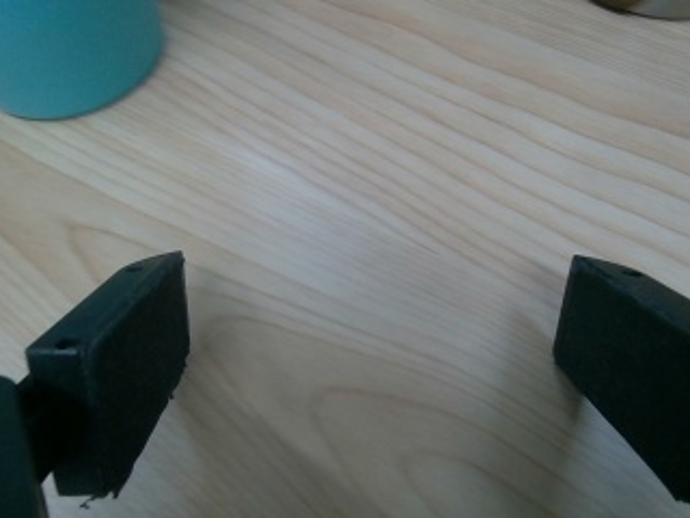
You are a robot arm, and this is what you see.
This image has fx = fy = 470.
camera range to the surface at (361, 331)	10.6 cm
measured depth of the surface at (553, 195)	12.3 cm
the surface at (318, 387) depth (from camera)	10.0 cm
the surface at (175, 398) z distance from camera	9.8 cm
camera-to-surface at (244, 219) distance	11.9 cm
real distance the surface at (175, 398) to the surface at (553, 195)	10.4 cm
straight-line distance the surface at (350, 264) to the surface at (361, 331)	1.7 cm
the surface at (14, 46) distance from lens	11.1 cm
